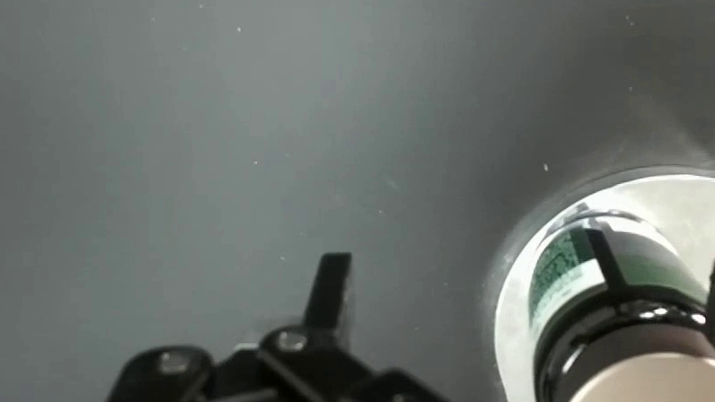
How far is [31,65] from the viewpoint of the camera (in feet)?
1.066

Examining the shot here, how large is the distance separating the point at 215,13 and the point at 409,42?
0.088 m

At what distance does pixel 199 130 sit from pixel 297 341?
0.217 meters

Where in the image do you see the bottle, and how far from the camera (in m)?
(641,265), 0.204 m

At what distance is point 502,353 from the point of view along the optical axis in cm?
29.3

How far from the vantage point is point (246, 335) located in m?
0.334

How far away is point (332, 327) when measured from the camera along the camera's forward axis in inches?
4.89

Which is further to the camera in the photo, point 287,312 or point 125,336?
point 125,336

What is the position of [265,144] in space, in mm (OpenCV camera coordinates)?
(-42, -26, 310)

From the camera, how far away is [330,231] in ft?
1.031

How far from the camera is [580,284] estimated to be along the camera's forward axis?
20.5 centimetres

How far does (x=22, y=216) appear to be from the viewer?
34.8 cm

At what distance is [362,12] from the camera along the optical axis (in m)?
0.285

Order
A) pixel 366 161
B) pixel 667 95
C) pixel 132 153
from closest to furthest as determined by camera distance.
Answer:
1. pixel 667 95
2. pixel 366 161
3. pixel 132 153

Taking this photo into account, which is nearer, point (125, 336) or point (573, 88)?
point (573, 88)

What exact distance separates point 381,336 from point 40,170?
187mm

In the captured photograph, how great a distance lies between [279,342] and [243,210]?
0.211 meters

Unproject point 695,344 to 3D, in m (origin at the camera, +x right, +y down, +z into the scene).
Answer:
(0.086, 0.036, 0.160)
